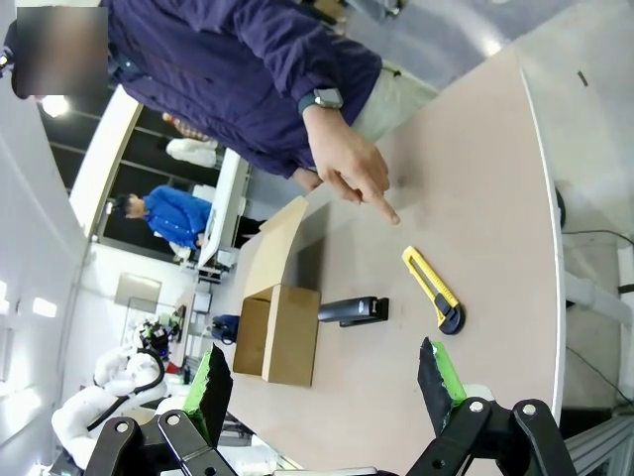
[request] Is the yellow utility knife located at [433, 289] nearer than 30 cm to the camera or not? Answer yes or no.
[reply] No
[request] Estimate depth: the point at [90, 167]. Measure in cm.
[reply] 539.9 cm
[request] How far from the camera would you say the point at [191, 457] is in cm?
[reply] 7.7 cm
